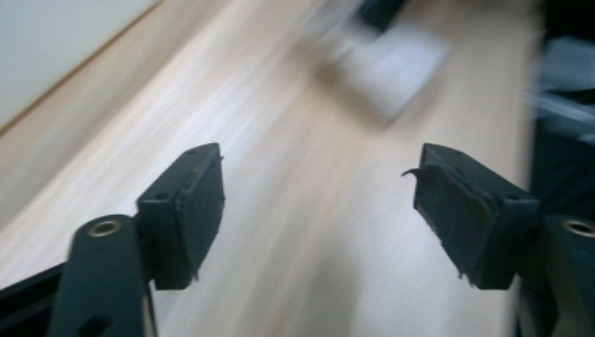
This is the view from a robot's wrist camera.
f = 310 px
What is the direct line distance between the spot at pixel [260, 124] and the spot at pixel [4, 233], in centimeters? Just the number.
12.5
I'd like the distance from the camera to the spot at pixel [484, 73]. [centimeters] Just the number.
20.0
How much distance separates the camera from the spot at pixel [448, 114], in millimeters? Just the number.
180
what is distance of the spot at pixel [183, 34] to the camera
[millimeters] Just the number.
203
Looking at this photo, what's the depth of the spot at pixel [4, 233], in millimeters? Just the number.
132
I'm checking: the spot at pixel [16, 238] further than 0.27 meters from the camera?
No
